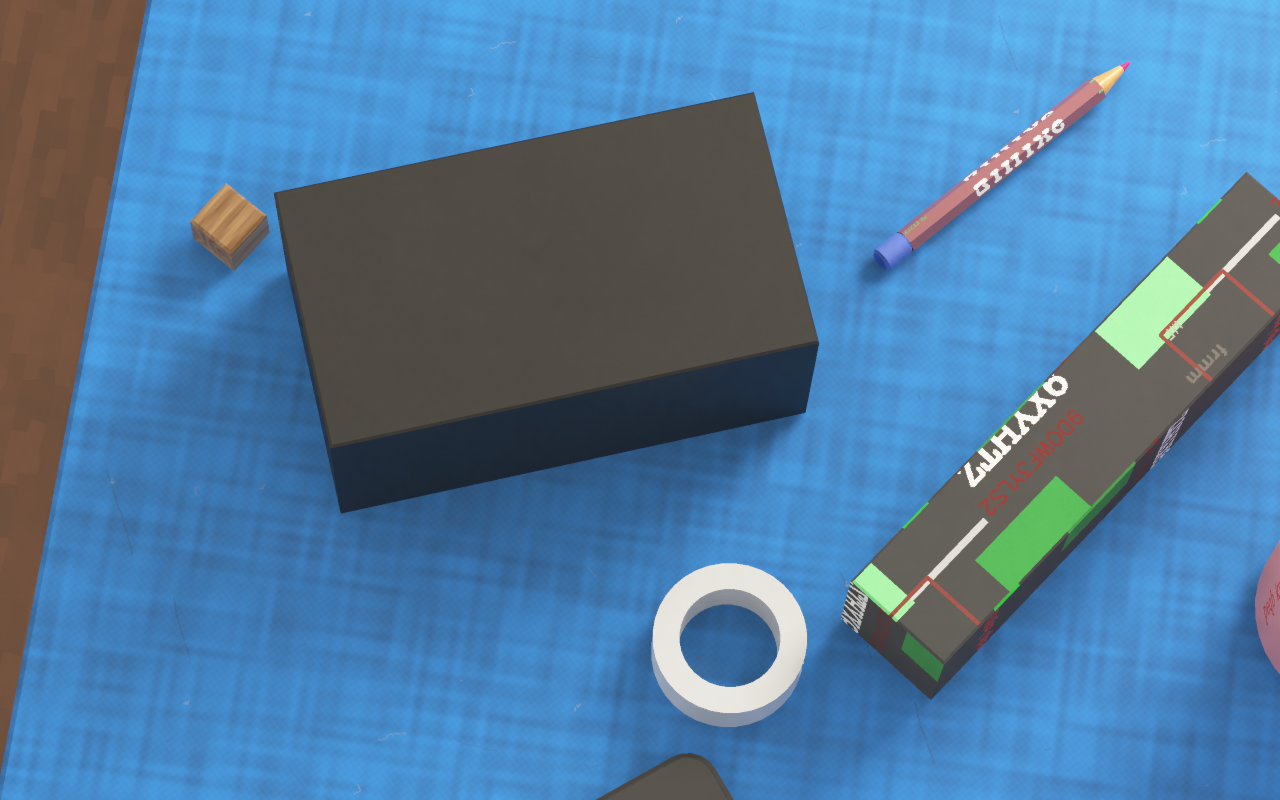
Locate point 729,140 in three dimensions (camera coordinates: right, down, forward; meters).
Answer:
(0.028, -0.082, 1.328)

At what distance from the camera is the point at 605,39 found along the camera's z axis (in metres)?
1.416

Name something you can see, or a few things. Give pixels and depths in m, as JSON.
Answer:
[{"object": "block", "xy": [229, 227], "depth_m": 1.374}]

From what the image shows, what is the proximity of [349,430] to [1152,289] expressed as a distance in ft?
0.854

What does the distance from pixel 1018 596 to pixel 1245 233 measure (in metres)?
0.138

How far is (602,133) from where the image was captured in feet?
4.356

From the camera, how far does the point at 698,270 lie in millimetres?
1315

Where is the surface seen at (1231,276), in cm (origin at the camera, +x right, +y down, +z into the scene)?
(18.8, -3.9, 134.5)

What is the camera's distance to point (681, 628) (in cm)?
134.5

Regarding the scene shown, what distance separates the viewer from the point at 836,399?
1379 millimetres

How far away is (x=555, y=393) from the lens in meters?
1.301

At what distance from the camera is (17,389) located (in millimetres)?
2228

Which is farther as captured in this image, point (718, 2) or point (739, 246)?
point (718, 2)

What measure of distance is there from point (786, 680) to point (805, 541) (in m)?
0.055

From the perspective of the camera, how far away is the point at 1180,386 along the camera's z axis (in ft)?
4.376

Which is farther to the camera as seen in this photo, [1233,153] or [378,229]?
[1233,153]

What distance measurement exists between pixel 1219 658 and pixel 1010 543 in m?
0.089
